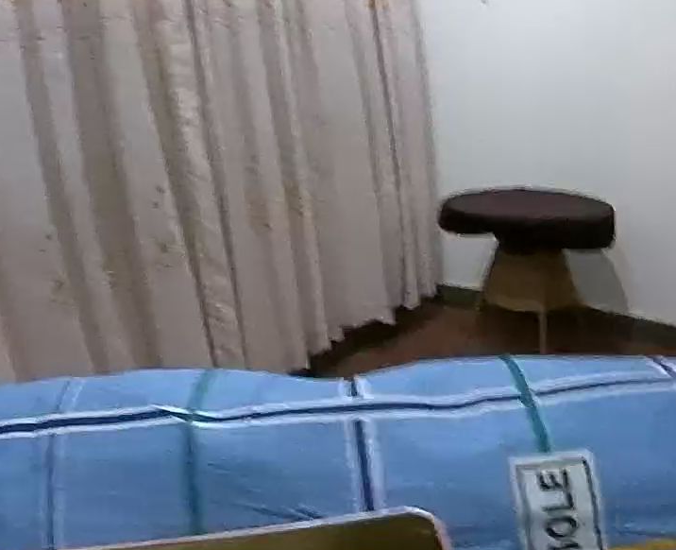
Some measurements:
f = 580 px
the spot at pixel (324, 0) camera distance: 182.7cm
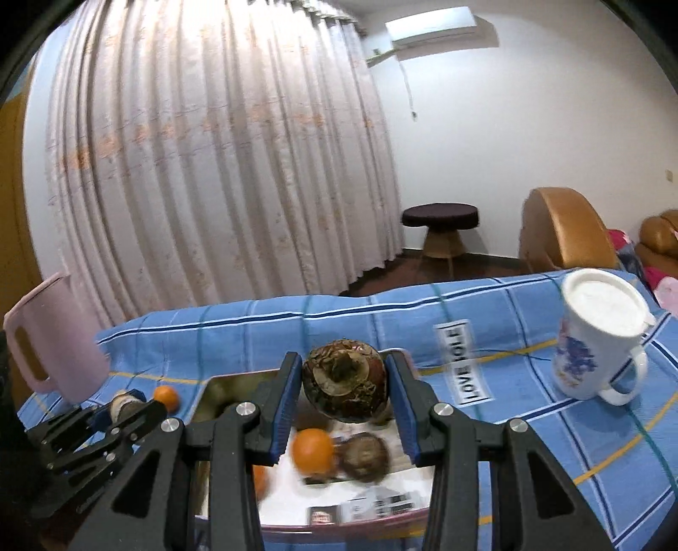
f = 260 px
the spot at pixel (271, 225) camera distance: 128.4cm
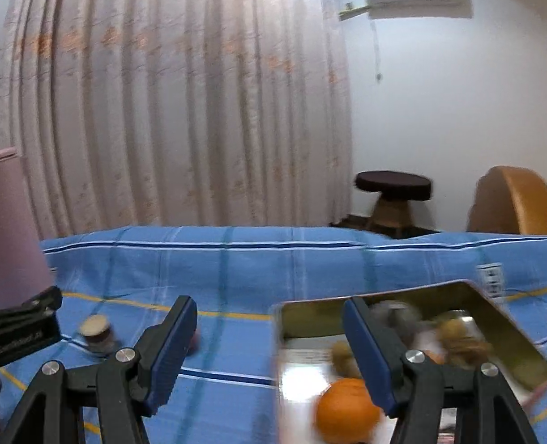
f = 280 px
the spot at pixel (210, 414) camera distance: 15.7cm
